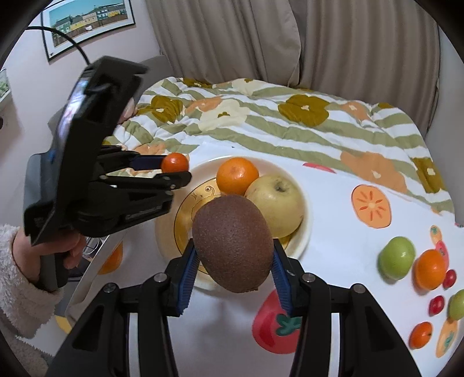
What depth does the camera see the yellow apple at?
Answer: 17.4 cm
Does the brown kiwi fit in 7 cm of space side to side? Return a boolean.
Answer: true
